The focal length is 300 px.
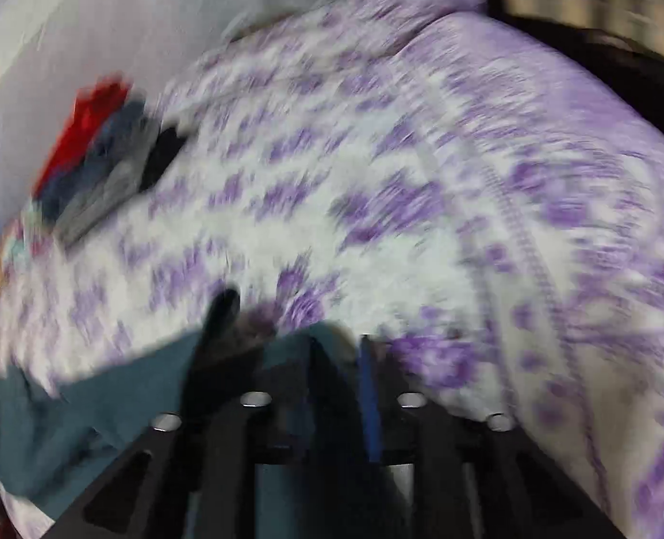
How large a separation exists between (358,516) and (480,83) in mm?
376

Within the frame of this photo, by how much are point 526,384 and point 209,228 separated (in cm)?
23.4

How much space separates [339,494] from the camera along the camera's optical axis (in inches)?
3.30

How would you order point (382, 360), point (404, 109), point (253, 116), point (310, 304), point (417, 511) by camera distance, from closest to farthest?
point (417, 511) < point (382, 360) < point (310, 304) < point (404, 109) < point (253, 116)

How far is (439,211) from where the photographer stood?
0.153 m

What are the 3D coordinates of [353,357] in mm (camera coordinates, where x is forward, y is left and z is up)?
(117, -9, -36)

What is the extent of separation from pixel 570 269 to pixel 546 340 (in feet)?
0.128

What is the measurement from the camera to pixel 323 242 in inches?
6.58

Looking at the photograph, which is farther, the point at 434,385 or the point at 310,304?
the point at 310,304

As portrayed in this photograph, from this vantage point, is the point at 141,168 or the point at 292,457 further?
the point at 141,168

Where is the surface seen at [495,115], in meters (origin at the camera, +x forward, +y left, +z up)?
(0.205, -0.144, 0.135)

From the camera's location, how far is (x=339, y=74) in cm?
39.1

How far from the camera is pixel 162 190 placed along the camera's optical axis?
32.5cm

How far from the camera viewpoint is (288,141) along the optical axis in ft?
0.932

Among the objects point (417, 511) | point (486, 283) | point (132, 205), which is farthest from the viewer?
point (132, 205)

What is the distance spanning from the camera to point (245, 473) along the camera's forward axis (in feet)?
0.163

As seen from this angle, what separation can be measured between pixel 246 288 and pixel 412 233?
3.76 inches

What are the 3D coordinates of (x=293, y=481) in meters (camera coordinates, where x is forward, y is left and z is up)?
(0.088, 0.014, -0.078)

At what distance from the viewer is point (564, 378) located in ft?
0.264

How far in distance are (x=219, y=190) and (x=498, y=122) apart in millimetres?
261

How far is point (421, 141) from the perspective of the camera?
0.686ft

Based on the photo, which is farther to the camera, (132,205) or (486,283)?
(132,205)

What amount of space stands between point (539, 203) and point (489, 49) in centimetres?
31.7
